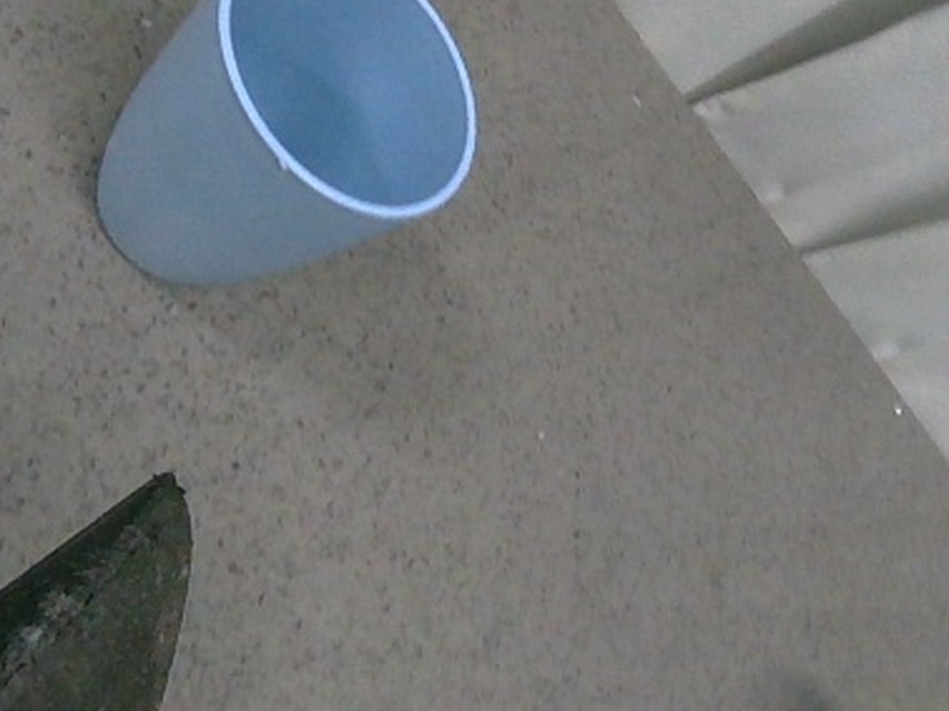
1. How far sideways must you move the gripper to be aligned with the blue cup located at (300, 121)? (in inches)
That's 3.0 in left.
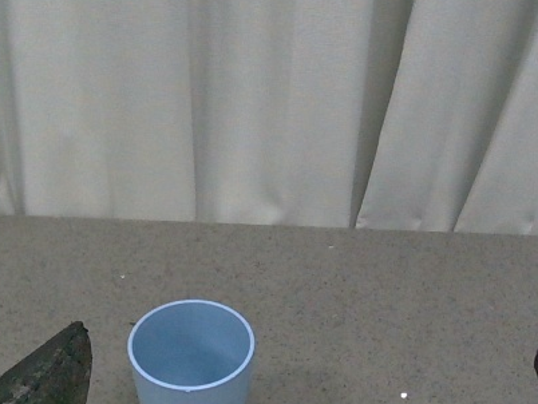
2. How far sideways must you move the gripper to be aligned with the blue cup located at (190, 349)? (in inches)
That's 2.3 in left.
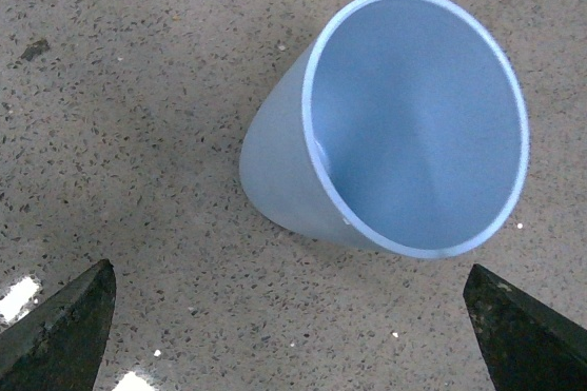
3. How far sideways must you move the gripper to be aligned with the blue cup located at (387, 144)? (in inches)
That's 2.1 in right.
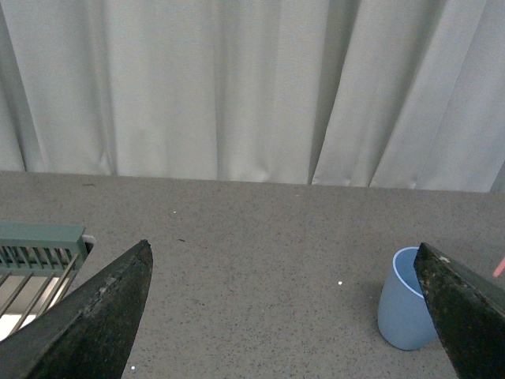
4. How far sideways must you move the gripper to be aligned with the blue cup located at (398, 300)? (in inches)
That's 5.9 in right.
